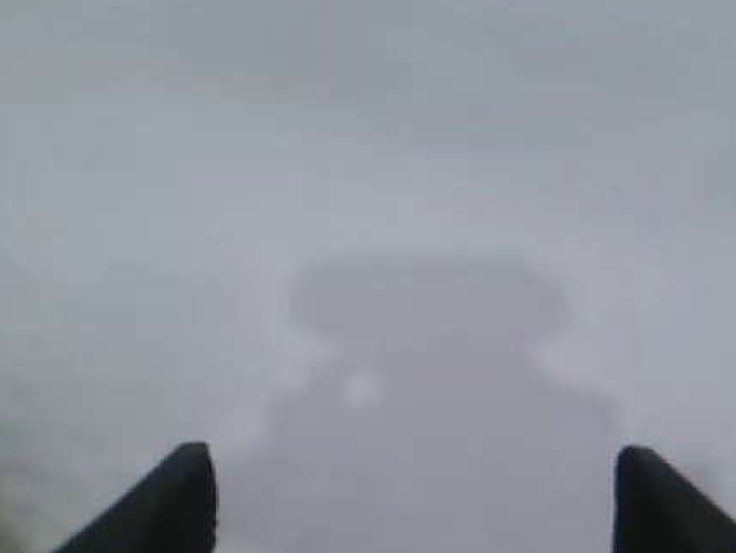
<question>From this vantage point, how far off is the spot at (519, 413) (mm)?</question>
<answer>261 millimeters</answer>
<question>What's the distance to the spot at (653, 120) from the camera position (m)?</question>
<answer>0.271 meters</answer>
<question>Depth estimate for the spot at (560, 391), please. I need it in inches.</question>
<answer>10.3 inches</answer>
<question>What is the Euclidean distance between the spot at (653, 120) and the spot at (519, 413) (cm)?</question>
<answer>10.0 centimeters</answer>
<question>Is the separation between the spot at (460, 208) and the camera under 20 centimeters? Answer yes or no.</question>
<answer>no</answer>
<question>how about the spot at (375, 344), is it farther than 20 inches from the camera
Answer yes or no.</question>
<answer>no</answer>
